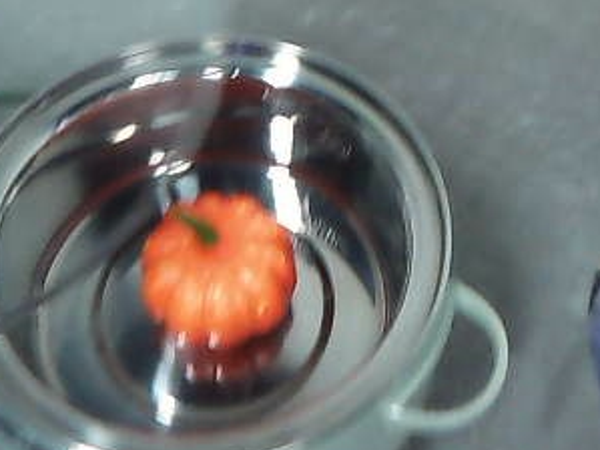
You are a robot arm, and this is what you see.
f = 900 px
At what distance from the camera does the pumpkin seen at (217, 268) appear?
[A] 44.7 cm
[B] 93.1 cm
[A] 44.7 cm
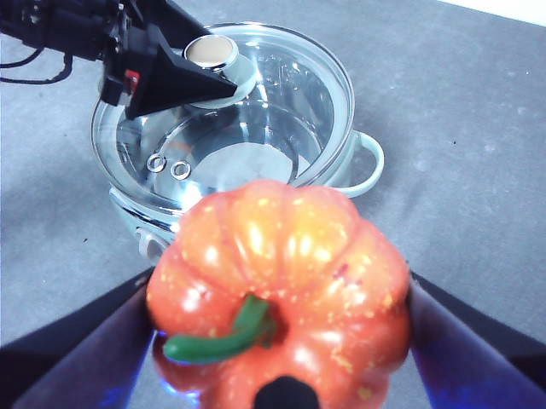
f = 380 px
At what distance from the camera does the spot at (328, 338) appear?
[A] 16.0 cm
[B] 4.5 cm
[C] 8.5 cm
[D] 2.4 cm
[C] 8.5 cm
